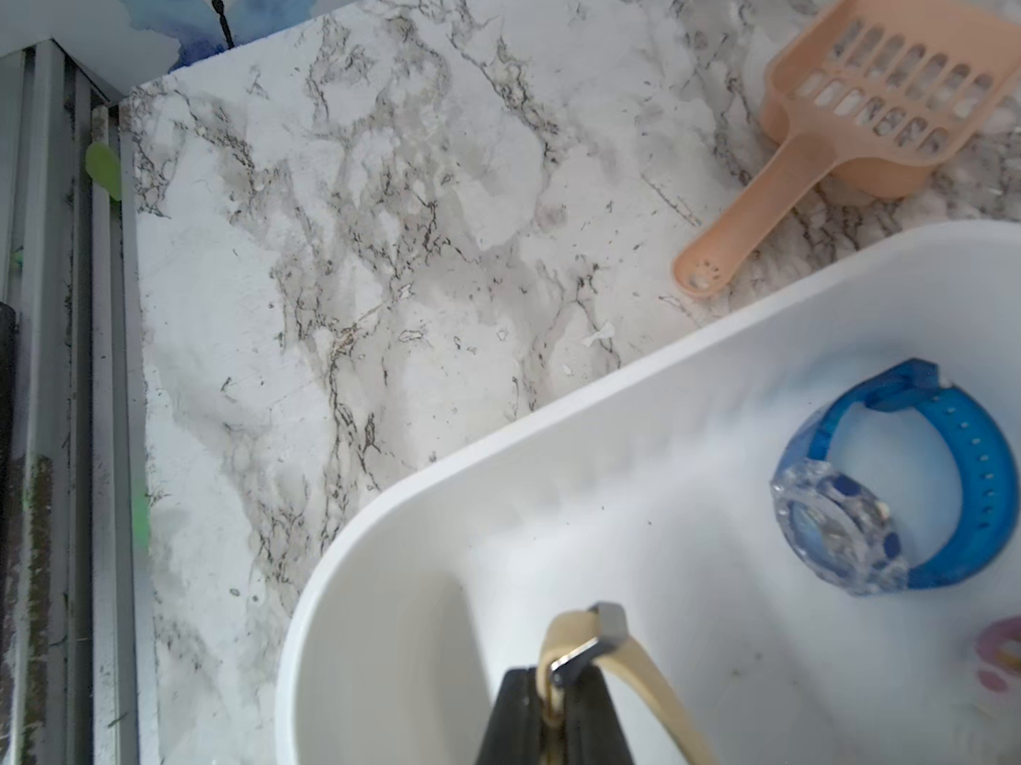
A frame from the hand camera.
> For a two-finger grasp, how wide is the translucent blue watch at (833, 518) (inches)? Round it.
3 inches
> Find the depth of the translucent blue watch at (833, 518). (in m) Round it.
0.14 meters
